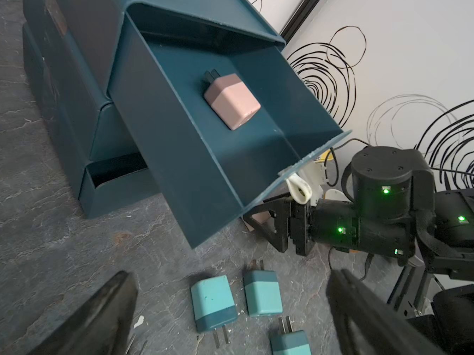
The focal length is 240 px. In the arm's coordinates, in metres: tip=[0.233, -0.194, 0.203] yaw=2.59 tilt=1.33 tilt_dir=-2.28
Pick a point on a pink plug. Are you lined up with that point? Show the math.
Pink plug: pixel (232, 100)
Where the gripper would land if it went straight down: (112, 352)
Error right in the image: about 0.015 m
Error up in the image: about 0.161 m
Image right, in the arm's axes = (cos(yaw), sin(yaw)) = (cos(2.59), sin(2.59)) = (-0.852, 0.524)
Image up, in the arm's axes = (-sin(yaw), cos(yaw)) = (-0.524, -0.852)
Move = error right * image right + error up * image up = 0.015 * (-0.852, 0.524) + 0.161 * (-0.524, -0.852) = (-0.097, -0.129) m
Target = tip + move = (0.233, -0.194) + (-0.097, -0.129) = (0.136, -0.323) m
Length of the move = sqrt((-0.097)^2 + (-0.129)^2) = 0.161 m
Lined up (within 0.02 m)? 0.161 >= 0.02, so no
